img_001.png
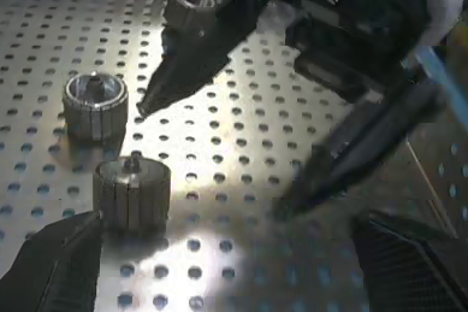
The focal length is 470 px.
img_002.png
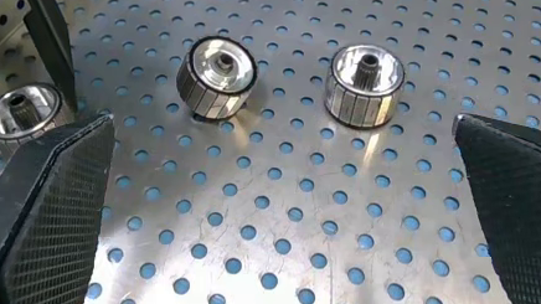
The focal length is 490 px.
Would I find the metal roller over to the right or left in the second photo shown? right
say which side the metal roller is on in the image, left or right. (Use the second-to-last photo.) left
